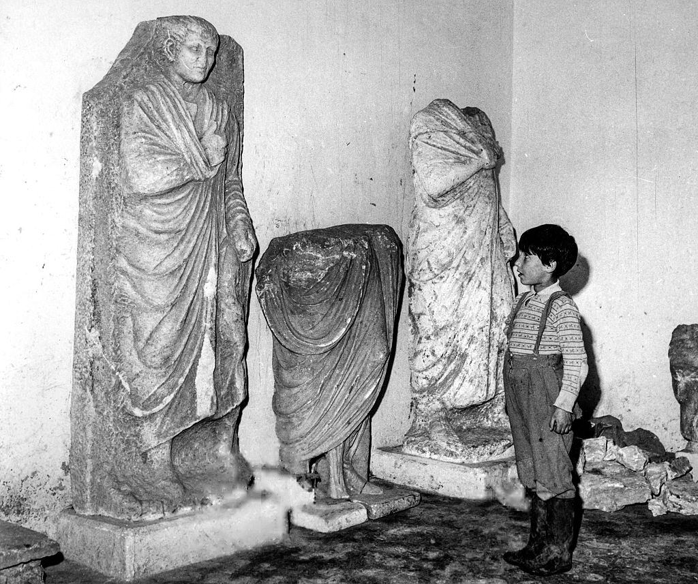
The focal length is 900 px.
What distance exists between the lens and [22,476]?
156 inches

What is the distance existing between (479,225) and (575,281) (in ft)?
4.55

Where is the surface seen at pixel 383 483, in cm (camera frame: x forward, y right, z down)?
(528, 20, 112)

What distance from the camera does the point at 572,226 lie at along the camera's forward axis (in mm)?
6367

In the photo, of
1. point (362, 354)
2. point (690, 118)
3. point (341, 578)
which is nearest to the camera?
point (341, 578)

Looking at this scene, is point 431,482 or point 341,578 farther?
point 431,482

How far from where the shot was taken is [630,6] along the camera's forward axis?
20.1 feet

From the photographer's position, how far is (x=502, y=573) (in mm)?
3830

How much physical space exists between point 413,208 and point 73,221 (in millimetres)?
2183

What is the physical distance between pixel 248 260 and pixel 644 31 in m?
3.40

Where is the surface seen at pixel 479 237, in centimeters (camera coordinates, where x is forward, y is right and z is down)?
(523, 76, -32)

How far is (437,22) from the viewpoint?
604 cm

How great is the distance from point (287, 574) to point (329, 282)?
1.40m

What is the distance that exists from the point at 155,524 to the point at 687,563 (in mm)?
2334

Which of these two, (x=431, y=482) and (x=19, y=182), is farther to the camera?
(x=431, y=482)

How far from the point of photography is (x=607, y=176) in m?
6.19

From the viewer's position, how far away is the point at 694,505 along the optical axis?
4.69 meters

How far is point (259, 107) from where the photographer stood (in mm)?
4879

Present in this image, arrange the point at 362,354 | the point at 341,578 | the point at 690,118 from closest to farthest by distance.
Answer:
the point at 341,578
the point at 362,354
the point at 690,118

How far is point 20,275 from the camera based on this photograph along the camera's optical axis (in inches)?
154

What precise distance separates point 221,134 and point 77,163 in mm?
668

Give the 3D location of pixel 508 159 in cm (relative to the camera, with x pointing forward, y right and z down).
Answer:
(663, 117, -98)

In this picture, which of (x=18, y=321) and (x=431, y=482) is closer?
(x=18, y=321)
